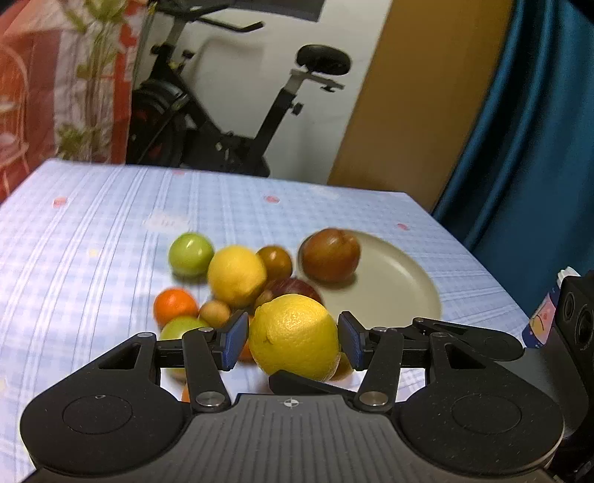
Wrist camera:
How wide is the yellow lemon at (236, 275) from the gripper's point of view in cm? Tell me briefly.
I'd put it at 5.3 centimetres.
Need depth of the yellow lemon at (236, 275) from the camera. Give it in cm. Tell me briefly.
Depth: 23.7 centimetres.
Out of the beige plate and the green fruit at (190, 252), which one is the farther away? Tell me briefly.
The beige plate is deeper.
